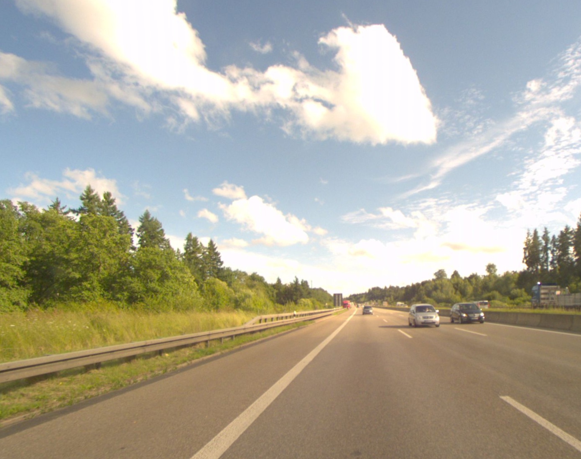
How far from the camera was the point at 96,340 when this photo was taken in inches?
567

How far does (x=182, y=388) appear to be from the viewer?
8.11 meters

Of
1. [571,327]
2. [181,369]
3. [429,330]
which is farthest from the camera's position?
[429,330]

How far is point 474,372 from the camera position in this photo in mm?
7904

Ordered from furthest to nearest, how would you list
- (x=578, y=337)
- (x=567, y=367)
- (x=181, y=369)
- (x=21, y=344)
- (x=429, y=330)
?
(x=429, y=330), (x=578, y=337), (x=21, y=344), (x=181, y=369), (x=567, y=367)

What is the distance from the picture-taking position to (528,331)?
17.3 metres

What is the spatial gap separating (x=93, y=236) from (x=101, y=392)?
63.8 metres

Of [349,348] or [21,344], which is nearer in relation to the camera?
[21,344]

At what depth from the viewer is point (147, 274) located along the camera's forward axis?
6719cm

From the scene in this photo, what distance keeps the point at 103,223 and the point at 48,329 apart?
5973 centimetres

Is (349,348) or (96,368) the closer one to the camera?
(96,368)

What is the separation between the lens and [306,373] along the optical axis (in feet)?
30.1

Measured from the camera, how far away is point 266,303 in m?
72.6

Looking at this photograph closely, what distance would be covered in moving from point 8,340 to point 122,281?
57.0 metres

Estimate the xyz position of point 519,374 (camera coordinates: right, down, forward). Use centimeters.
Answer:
(516, 317, 736)

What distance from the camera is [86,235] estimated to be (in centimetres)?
6480

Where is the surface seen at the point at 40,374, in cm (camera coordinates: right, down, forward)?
(-427, 259, 724)

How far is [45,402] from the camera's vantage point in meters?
7.13

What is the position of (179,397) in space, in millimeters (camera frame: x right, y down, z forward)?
(-2085, 3238, 7385)

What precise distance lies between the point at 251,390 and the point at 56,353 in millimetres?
7843

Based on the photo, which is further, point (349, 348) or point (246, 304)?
point (246, 304)

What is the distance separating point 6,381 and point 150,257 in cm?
6037

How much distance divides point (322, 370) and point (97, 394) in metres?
4.85
